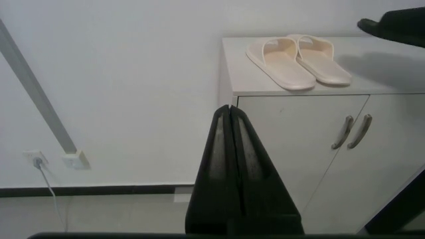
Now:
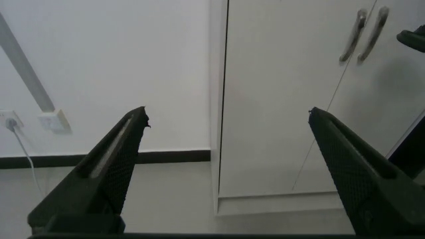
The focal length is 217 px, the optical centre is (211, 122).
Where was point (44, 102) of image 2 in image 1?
[67, 145]
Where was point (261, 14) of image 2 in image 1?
[265, 124]
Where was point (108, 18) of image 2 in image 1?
[128, 83]
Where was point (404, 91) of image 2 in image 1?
[387, 165]
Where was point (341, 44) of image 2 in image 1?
[333, 138]
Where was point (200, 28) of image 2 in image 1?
[210, 90]
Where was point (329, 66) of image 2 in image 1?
[322, 151]
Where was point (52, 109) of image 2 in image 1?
[74, 151]
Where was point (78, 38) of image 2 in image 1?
[101, 98]
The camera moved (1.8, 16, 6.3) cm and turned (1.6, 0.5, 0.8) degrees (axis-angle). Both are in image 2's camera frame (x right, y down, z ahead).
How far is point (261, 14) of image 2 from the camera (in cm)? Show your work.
In image 1: (265, 124)
Lens distortion: small
Without the rotation = (265, 124) rotated by (-1.6, -0.5, -0.8) degrees = (263, 129)
Parallax in y = 129 - 14 = 115 px
Pixels from centre = 129 - 122 = 7 px
Depth = (focal length * move down - pixels from centre * move ahead) / parallax = (217 * 16 - 7 * 6.3) / 115 = (3472 - 44.1) / 115 = 3427.9 / 115 = 29.8 cm
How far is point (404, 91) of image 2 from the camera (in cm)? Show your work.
In image 1: (387, 165)
Lens distortion: small
Without the rotation = (387, 165) rotated by (-1.6, -0.5, -0.8) degrees = (386, 169)
Parallax in y = 169 - 91 = 78 px
Pixels from centre = 169 - 122 = 47 px
Depth = (focal length * move down - pixels from centre * move ahead) / parallax = (217 * 16 - 47 * 6.3) / 78 = (3472 - 296.1) / 78 = 3175.9 / 78 = 40.7 cm
